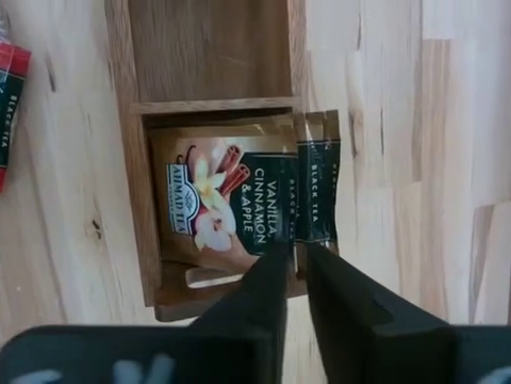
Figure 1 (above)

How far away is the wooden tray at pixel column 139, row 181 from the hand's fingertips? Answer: 2.8in
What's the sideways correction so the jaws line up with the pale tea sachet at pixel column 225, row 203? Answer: 1.0in to the left
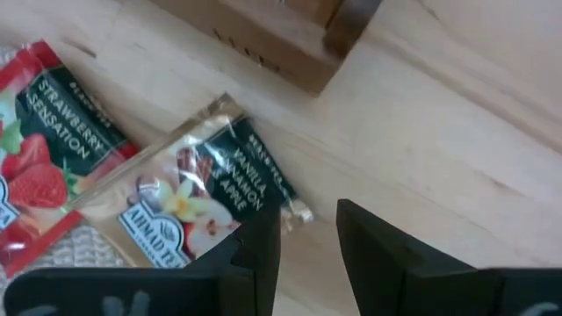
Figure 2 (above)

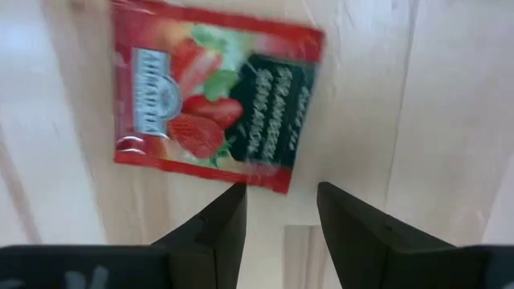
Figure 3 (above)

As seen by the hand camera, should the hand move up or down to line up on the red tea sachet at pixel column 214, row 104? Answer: Up
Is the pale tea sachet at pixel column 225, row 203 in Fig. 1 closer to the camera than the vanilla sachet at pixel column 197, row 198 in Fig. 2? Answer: No
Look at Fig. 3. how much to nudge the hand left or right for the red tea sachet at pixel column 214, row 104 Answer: 1.1in to the left
